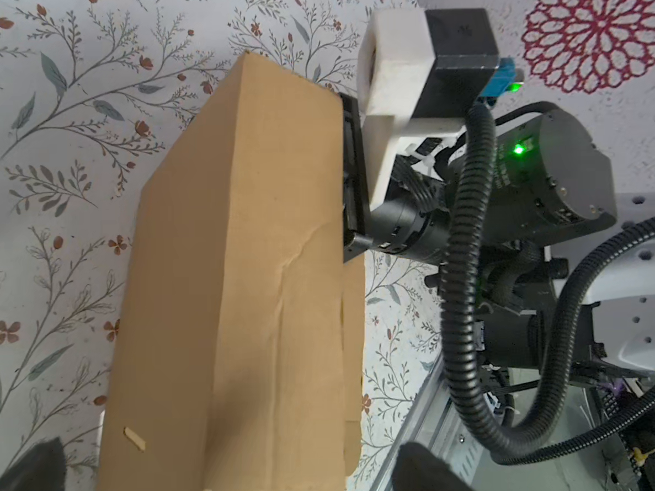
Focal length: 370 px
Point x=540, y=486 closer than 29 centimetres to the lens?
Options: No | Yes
No
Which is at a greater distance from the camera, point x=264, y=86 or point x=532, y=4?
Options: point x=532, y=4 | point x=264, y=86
point x=532, y=4
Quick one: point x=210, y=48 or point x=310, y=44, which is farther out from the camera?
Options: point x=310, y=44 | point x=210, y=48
point x=310, y=44
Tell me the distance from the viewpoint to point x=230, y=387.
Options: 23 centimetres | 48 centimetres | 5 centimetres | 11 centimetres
11 centimetres
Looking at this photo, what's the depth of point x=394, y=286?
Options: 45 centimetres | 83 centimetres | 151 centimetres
45 centimetres
